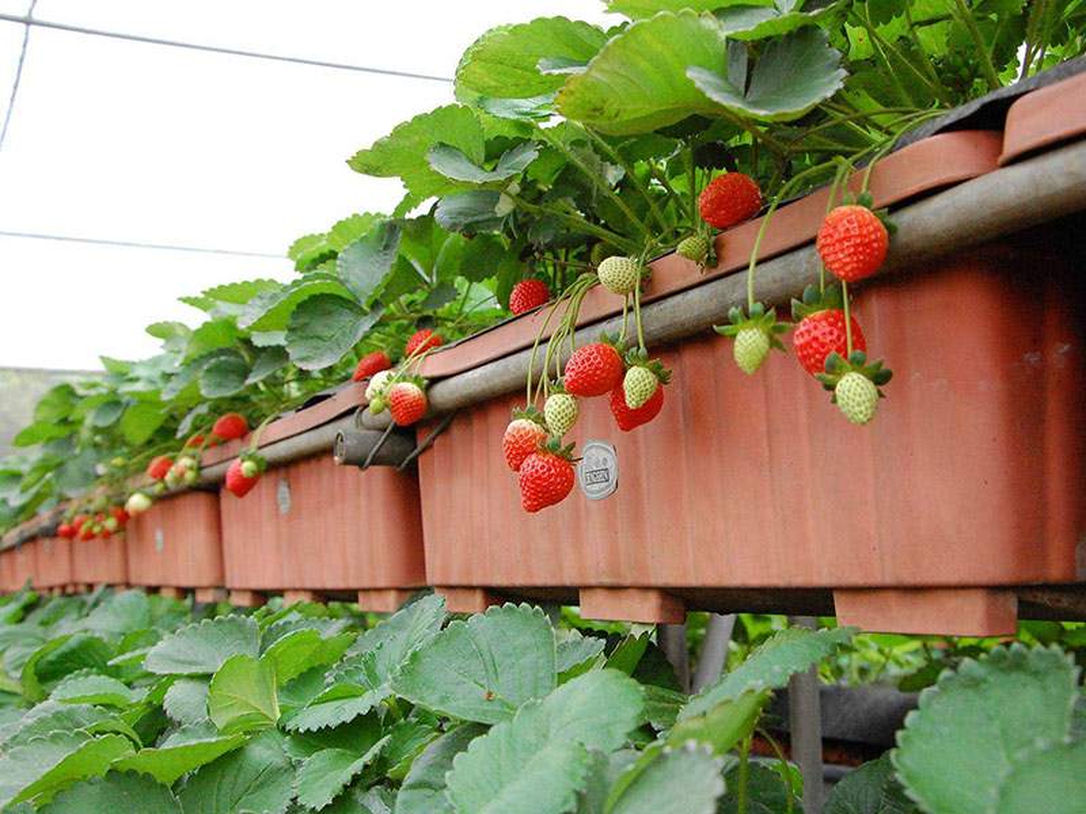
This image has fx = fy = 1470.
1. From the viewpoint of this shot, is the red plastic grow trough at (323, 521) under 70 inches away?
yes
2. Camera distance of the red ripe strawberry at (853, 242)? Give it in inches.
25.1 inches
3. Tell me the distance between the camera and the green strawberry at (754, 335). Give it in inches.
26.5 inches
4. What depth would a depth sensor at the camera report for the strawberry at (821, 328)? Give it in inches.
25.9 inches
